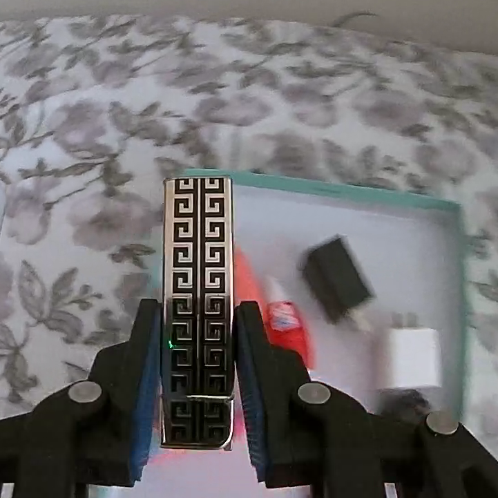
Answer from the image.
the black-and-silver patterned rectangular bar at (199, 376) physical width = 18mm
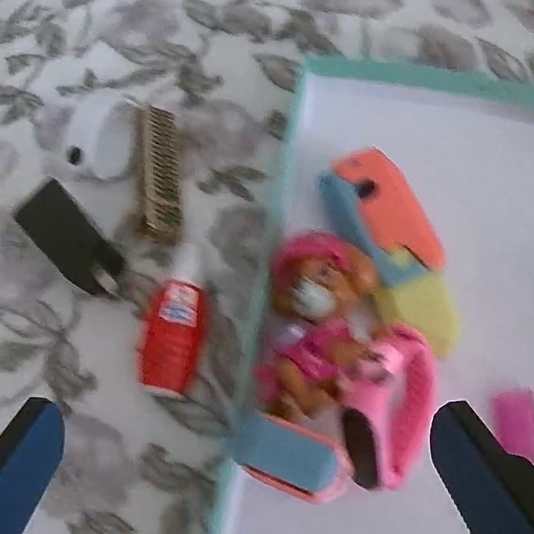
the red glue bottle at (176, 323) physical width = 28mm
